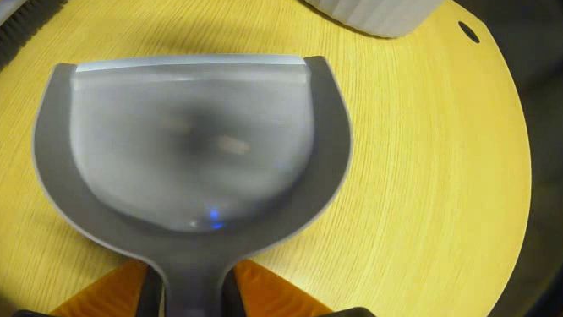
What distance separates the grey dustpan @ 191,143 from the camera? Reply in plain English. From the lens, the grey dustpan @ 191,143 is about 0.164 metres away.
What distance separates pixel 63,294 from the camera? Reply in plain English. From the lens, pixel 63,294 is about 0.118 metres away.
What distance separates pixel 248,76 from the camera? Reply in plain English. From the lens, pixel 248,76 is about 0.183 metres away.
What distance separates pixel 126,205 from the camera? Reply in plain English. From the lens, pixel 126,205 is about 0.141 metres away.
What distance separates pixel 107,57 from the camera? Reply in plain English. From the lens, pixel 107,57 is about 0.175 metres away.
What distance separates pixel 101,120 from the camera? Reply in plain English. From the lens, pixel 101,120 is about 0.147 metres away.
